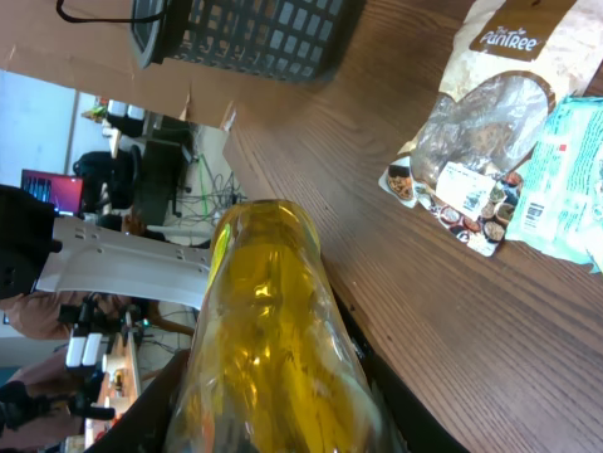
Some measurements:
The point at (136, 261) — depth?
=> 41.5 centimeters
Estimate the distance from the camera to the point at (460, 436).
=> 38.8 centimeters
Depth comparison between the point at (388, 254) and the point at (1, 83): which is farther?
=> The point at (1, 83)
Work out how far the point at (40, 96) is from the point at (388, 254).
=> 414.3 centimeters
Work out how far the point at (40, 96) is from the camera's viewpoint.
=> 359.6 centimeters
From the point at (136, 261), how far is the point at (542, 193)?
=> 37.9 centimeters
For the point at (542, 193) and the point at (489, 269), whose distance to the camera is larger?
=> The point at (489, 269)
